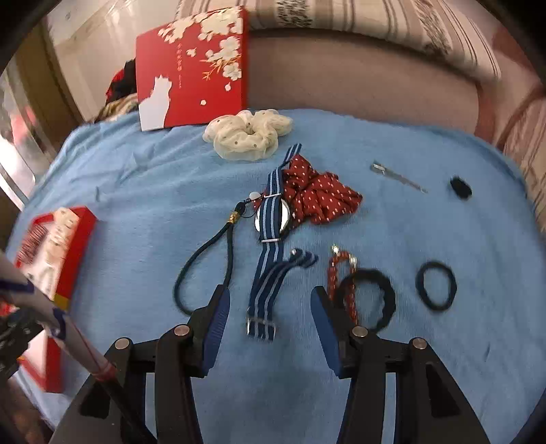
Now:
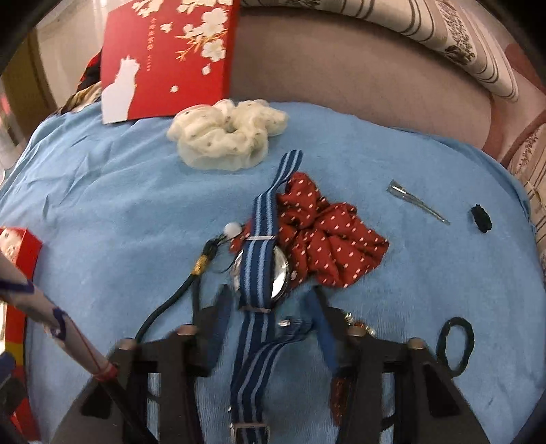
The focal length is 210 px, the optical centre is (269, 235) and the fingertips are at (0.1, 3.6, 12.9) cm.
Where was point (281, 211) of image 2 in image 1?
[286, 180]
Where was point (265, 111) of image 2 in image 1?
[275, 118]
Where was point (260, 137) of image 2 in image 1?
[272, 136]
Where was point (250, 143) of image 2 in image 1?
[265, 141]
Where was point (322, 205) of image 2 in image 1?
[313, 175]
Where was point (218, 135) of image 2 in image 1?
[242, 136]
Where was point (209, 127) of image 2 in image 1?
[235, 131]
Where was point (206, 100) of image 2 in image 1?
[229, 111]
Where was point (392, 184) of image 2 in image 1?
[374, 164]
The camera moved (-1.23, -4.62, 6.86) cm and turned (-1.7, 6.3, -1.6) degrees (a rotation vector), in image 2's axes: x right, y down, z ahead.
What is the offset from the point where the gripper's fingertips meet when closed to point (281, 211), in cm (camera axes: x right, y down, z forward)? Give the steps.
Match in image 1: (286, 180)
Lens distortion: too large to triangulate
Depth by eye ≈ 13.5 cm
Right of the camera = (x − centre x) × depth ÷ focal length = (281 − 269) × 13.5 ÷ 210 = 0.8 cm
Down from the camera = (y − centre y) × depth ÷ focal length = (211 − 235) × 13.5 ÷ 210 = -1.5 cm
Offset = (right, down, depth) − fingertips = (0.8, -1.5, 13.5) − (0.1, 3.6, 12.9) = (0.7, -5.1, 0.6) cm
Is that point where the fingertips would close? no
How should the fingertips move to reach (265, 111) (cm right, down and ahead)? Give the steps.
Match in image 1: (275, 118)
Lens distortion: too large to triangulate
Depth by eye ≈ 18.8 cm
Right of the camera ≈ -0.4 cm
Down from the camera ≈ -12.7 cm
Offset = (right, down, depth) − fingertips = (-0.4, -12.7, 18.8) − (0.1, 3.6, 12.9) = (-0.5, -16.3, 5.9) cm
Is that point where the fingertips would close? no
